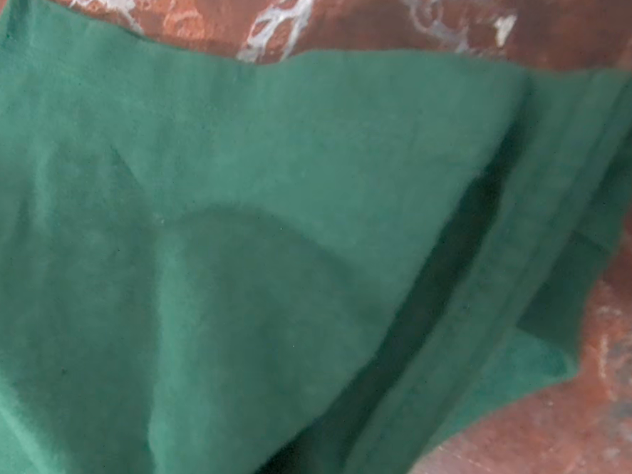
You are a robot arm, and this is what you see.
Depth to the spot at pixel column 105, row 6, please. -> Looks like 17.5 centimetres.
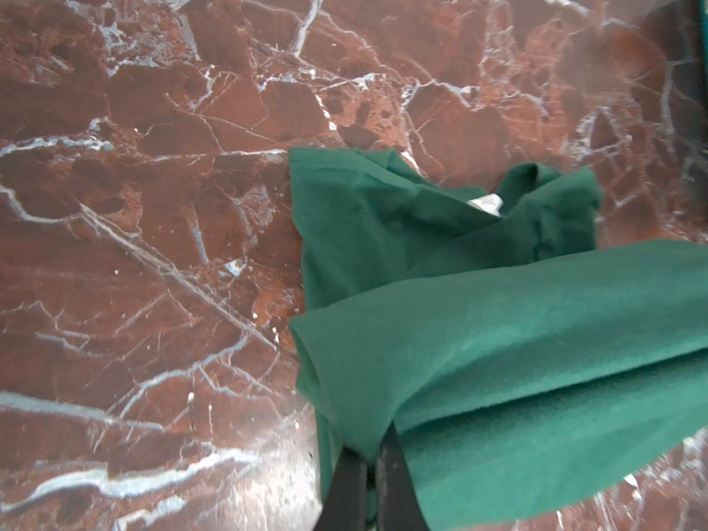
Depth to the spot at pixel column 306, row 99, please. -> Looks like 22.6 centimetres.
